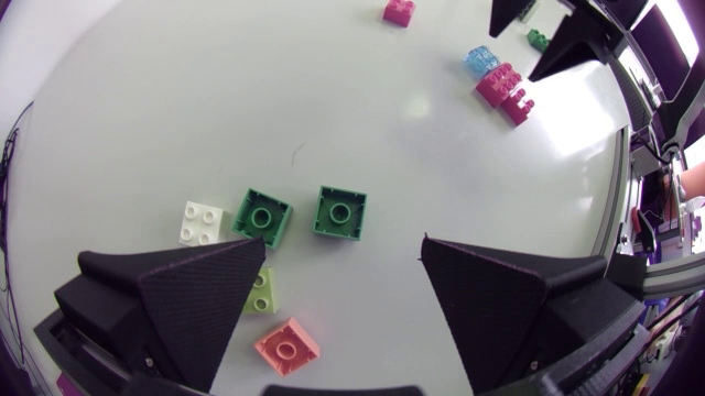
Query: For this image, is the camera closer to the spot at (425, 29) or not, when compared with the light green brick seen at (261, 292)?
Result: no
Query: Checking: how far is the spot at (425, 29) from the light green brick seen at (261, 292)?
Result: around 31.6 cm
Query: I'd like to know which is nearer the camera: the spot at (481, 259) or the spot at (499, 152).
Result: the spot at (481, 259)
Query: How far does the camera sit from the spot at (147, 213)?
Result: around 16.9 cm
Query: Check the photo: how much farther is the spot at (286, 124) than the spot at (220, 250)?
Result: around 12.4 cm
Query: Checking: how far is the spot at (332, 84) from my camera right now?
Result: around 21.5 cm
